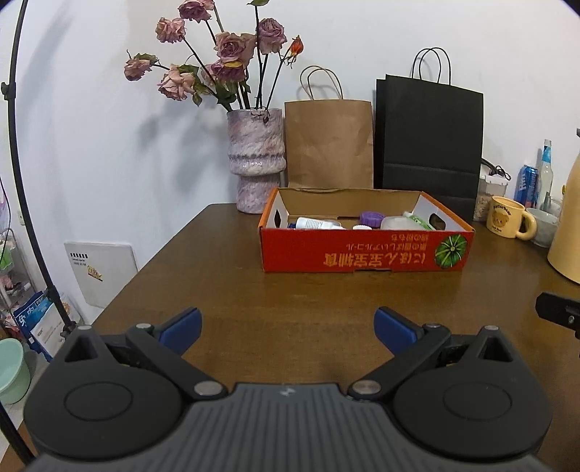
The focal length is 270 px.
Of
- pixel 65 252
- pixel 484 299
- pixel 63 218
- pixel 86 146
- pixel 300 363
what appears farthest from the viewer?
pixel 65 252

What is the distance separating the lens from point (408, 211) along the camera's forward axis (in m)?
0.567

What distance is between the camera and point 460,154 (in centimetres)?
50.6

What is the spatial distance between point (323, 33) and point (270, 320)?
65.6 centimetres

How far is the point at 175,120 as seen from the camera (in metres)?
0.653

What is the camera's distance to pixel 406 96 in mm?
480

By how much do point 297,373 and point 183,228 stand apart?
0.429 metres

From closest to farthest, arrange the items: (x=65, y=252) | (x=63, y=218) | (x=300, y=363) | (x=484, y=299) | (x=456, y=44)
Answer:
(x=300, y=363) < (x=484, y=299) < (x=456, y=44) < (x=63, y=218) < (x=65, y=252)

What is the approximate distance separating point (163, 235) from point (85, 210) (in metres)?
0.375

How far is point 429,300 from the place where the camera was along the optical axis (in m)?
0.317

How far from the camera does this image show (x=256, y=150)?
0.547 meters

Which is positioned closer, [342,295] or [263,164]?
[342,295]

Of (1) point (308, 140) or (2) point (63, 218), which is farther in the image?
(2) point (63, 218)

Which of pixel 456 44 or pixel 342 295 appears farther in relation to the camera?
pixel 456 44

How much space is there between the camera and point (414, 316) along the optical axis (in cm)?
29.4

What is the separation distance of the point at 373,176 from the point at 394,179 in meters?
0.061

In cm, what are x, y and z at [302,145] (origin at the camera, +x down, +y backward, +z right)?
(-22.7, -60.5, 3.2)

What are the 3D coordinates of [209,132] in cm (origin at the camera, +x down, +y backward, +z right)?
(-29.5, -66.2, -21.2)

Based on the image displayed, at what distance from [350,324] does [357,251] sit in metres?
0.115

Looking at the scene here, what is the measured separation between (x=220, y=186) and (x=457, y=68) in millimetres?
745

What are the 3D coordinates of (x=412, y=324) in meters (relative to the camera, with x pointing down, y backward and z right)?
(0.036, -0.106, 0.054)

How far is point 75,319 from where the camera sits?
1008 mm

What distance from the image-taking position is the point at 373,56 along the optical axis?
0.533 meters
